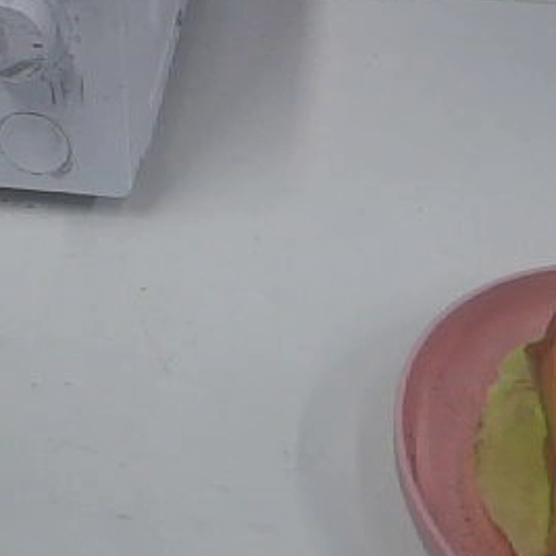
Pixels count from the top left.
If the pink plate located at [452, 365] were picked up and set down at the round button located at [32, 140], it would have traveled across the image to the left.
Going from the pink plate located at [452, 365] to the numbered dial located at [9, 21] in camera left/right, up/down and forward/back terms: 189mm left, 142mm up and 18mm back.
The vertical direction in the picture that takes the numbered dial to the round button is down.
